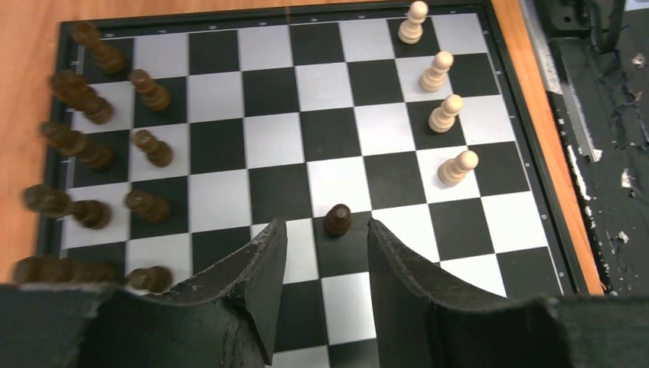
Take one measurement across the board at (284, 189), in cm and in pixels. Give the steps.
True size ~ 27.7 cm
Edge pixels: (105, 202), (546, 172)
Size in pixels = sqrt((546 - 105)**2 + (202 - 172)**2) = 442 px
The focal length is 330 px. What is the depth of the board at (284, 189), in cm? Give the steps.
Distance = focal length * true size / size in pixels = 330 * 27.7 / 442 = 20.7 cm
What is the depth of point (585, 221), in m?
0.233
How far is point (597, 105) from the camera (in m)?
0.259
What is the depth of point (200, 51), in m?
0.228
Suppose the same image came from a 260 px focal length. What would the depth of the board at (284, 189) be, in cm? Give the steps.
Distance = focal length * true size / size in pixels = 260 * 27.7 / 442 = 16.3 cm
